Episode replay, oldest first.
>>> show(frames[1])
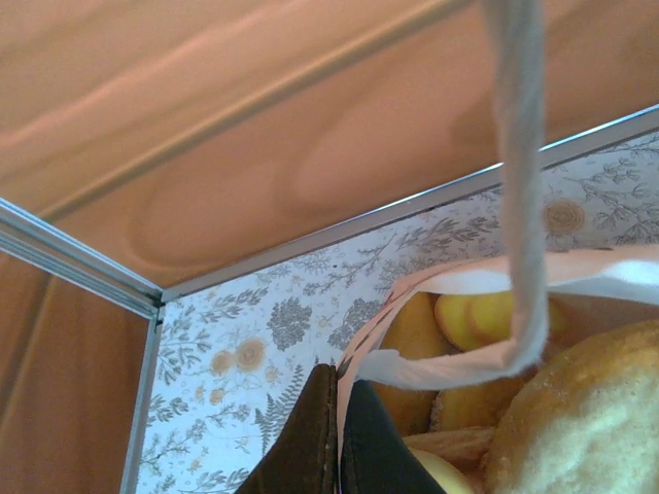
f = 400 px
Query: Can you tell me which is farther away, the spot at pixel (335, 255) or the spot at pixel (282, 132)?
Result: the spot at pixel (335, 255)
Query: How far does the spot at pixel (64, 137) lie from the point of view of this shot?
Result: 391 millimeters
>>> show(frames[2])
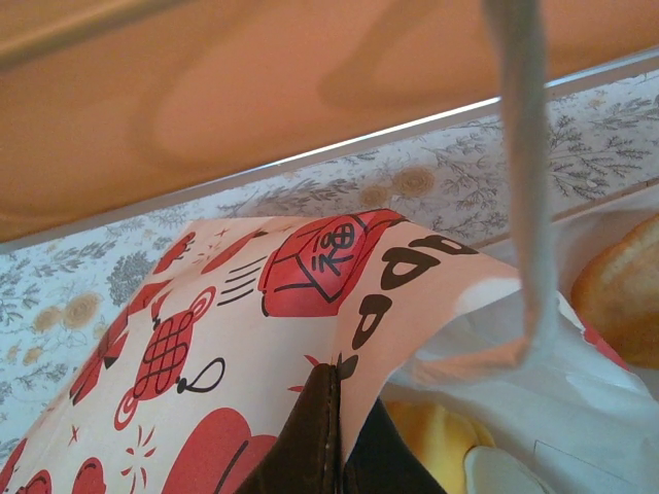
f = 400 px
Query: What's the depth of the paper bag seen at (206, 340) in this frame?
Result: 155 millimeters
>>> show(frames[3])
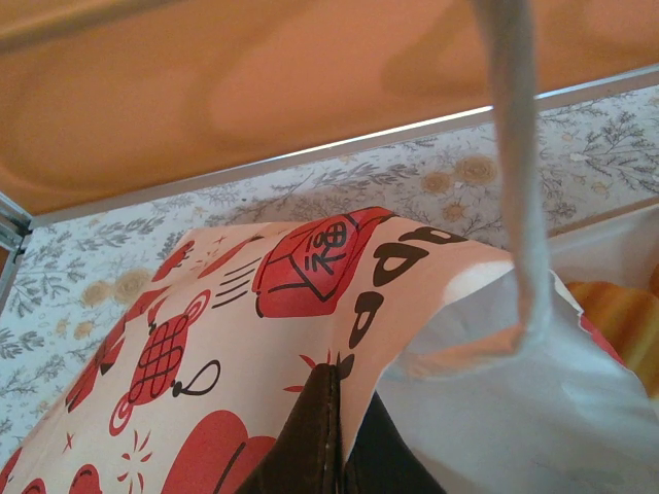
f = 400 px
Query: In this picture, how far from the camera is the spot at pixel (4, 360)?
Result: 379 millimeters
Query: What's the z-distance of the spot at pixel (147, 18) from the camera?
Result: 348 millimeters
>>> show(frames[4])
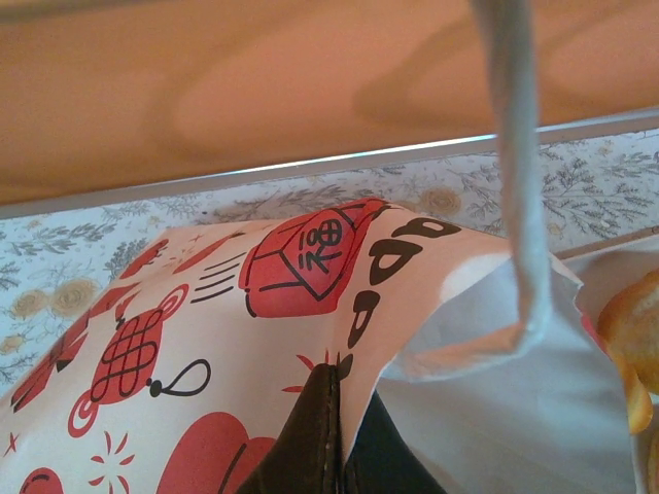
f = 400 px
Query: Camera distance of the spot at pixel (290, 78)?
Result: 393 millimeters
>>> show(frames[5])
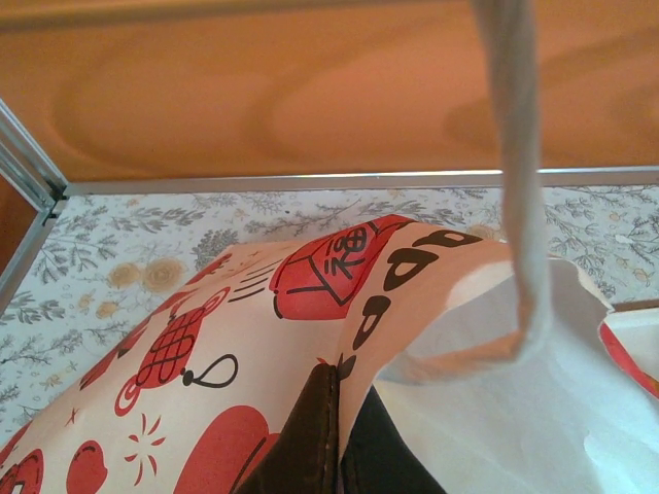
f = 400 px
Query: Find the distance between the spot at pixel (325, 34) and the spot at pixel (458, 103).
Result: 151 millimeters
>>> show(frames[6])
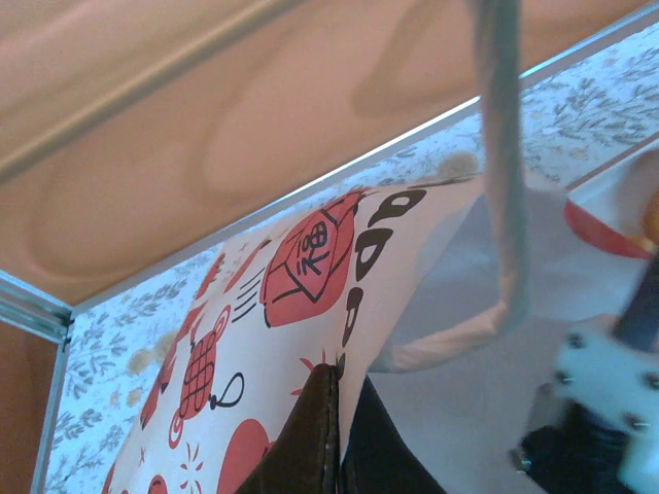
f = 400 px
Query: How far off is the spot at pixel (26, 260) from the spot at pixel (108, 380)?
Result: 194 millimeters
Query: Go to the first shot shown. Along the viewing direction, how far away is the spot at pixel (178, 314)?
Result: 550 millimeters
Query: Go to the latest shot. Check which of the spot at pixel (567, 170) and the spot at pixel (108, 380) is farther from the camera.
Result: the spot at pixel (108, 380)
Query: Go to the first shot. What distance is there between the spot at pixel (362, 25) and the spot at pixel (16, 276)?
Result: 477 millimeters
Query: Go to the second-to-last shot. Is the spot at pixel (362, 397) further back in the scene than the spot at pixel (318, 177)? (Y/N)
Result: N
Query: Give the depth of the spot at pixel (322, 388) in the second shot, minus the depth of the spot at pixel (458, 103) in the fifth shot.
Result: -332 millimeters
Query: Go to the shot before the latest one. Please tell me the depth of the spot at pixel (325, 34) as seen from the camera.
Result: 361 millimeters
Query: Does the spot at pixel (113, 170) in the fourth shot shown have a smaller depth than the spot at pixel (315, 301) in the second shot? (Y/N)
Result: N
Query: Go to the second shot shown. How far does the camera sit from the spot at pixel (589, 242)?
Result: 304 millimeters
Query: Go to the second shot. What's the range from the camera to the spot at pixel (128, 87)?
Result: 391 millimeters
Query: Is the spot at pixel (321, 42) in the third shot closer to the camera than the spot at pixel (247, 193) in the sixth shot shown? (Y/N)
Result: Y
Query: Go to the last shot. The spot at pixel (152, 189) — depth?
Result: 467 millimeters
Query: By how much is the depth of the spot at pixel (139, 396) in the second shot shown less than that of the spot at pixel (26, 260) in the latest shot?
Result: 331 millimeters
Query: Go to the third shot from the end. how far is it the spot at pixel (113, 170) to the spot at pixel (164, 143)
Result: 73 millimeters
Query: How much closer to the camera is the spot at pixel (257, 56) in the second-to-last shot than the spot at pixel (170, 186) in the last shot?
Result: 92 millimeters
